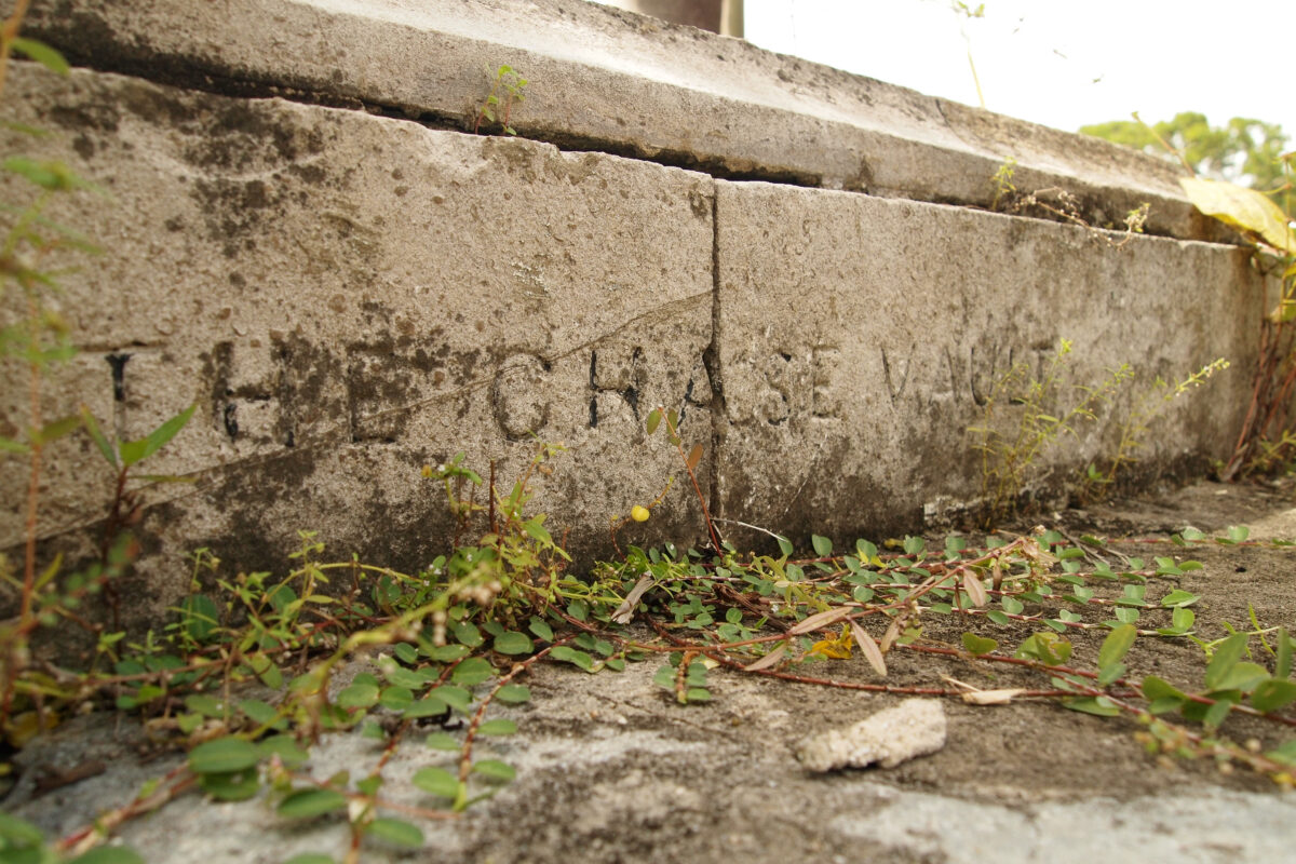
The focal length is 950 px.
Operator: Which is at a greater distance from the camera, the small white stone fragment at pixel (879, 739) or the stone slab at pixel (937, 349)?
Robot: stone slab
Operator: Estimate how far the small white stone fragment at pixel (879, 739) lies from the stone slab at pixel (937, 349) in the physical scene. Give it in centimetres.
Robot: 42.1
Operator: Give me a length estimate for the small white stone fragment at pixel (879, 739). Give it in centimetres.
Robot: 6.1
